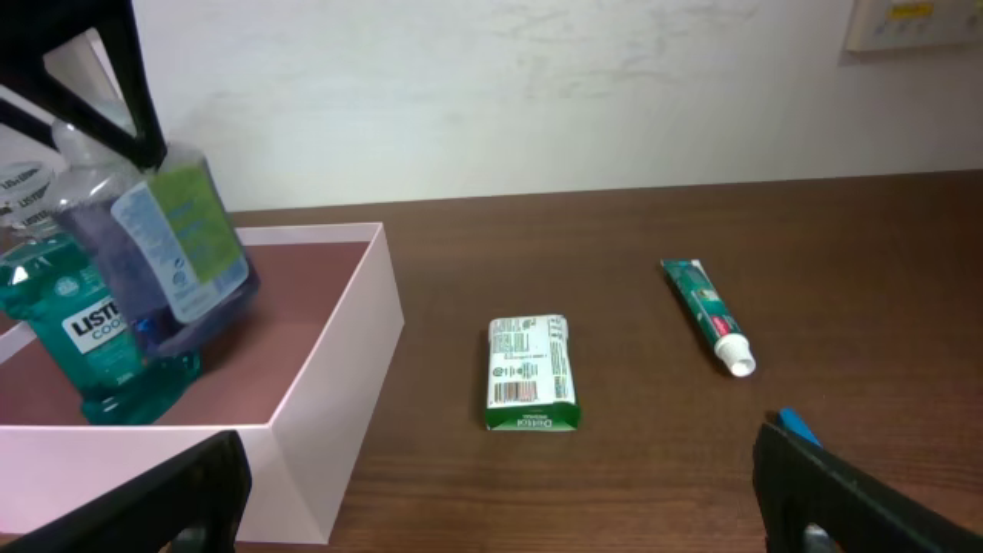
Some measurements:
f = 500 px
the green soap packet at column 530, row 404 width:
5.1 cm.
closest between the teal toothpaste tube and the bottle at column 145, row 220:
The bottle.
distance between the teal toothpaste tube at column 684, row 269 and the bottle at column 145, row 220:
38.1 cm.
